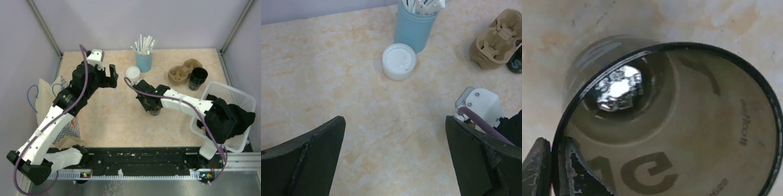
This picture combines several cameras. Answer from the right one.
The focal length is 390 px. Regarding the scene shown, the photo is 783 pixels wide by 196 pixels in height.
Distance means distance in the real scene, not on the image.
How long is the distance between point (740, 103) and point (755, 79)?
0.075 feet

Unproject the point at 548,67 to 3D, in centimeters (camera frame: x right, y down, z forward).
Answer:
(-5.9, -1.8, 21.7)

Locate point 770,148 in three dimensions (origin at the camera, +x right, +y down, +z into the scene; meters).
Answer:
(0.046, 0.020, 0.172)

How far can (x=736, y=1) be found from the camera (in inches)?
9.37

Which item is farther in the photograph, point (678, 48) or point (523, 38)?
point (523, 38)

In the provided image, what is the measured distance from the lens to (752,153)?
0.589ft

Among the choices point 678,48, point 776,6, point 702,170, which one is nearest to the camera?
point 678,48

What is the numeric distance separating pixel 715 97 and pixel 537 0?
4.08 inches

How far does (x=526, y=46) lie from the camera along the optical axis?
0.21m

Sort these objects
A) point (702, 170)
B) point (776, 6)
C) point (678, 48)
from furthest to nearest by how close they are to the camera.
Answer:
point (776, 6) → point (702, 170) → point (678, 48)

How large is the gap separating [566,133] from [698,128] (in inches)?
3.40

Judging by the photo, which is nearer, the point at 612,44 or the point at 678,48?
the point at 678,48

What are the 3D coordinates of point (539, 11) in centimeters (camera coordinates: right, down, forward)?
(-6.1, -4.7, 20.3)

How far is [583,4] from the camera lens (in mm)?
210

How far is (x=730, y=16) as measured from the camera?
240mm

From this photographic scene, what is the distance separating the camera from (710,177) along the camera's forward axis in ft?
0.63

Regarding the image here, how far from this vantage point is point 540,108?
0.738 feet

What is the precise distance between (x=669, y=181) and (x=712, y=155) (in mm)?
24

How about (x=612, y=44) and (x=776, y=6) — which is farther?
(x=776, y=6)

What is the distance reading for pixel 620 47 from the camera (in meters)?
0.20

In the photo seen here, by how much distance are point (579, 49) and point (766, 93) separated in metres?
0.10

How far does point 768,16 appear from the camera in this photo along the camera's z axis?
0.815 ft

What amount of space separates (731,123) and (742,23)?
0.08 m
